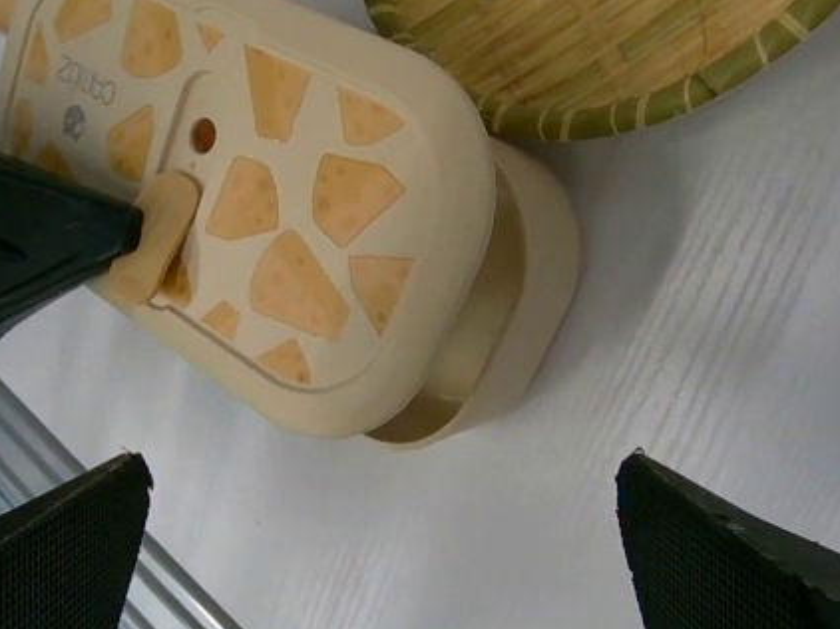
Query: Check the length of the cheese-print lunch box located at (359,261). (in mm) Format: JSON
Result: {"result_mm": 197}
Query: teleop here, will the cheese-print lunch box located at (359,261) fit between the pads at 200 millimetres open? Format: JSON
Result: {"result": true}
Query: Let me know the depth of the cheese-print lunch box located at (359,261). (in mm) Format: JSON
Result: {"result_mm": 190}
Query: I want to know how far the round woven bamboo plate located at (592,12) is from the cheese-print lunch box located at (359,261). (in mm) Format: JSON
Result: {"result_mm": 104}
